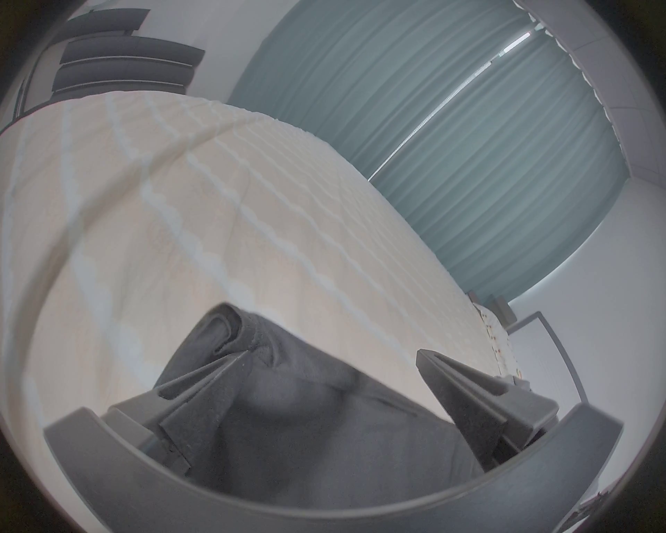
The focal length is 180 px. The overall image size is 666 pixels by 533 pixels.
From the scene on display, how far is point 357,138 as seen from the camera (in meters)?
1.140

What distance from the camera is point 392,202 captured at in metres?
1.276

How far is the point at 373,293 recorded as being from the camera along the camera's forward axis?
0.238 meters

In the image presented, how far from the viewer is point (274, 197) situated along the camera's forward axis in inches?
8.71

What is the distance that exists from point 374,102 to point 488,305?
1.959m

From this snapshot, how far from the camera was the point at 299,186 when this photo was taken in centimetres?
29.3

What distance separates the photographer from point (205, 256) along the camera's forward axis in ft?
0.375

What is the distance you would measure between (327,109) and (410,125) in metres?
0.625

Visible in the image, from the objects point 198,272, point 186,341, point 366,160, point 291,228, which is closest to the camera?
point 186,341

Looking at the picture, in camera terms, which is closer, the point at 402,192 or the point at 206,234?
the point at 206,234

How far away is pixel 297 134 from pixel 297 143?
0.512ft

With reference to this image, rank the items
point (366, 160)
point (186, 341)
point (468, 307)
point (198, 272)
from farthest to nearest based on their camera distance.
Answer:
1. point (366, 160)
2. point (468, 307)
3. point (198, 272)
4. point (186, 341)

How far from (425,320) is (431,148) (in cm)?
125.5

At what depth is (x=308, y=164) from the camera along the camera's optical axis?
410mm

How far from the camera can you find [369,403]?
0.415 ft

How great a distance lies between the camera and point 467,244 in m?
1.205

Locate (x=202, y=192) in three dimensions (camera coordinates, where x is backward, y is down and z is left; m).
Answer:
(-0.143, -0.070, 0.125)

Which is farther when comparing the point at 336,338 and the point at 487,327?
the point at 487,327

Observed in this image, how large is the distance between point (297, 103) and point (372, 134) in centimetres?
67.9

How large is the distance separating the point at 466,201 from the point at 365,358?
142.9 centimetres

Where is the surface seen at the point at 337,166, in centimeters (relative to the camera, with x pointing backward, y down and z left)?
(-65.8, -39.5, -2.3)

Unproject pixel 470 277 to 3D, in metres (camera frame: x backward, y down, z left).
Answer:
(-1.312, 0.101, -1.197)

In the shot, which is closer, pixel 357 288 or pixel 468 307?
pixel 357 288
